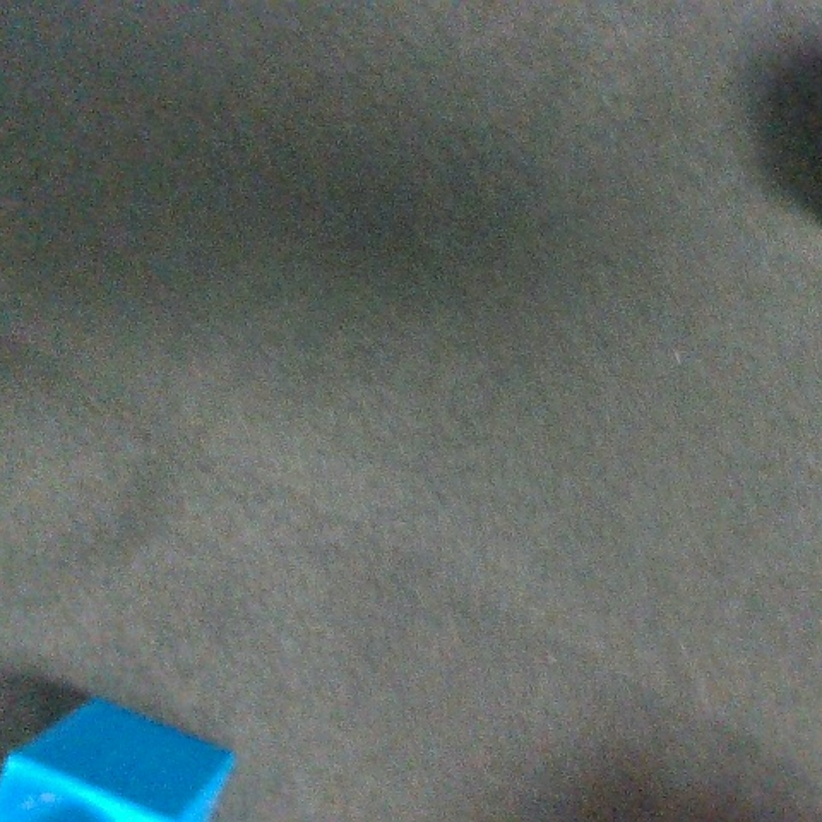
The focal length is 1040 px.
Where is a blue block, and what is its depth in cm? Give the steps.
Location: (103, 766)
Opposite edges: (7, 761), (233, 761)
Size in pixels = 233 - 7 = 226 px
Real size ~ 4.4 cm
Depth = focal length * real size / size in pixels = 1040 * 4.4 / 226 = 20.2 cm
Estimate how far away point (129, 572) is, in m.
0.21
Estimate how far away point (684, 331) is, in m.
0.21
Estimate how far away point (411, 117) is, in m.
0.21
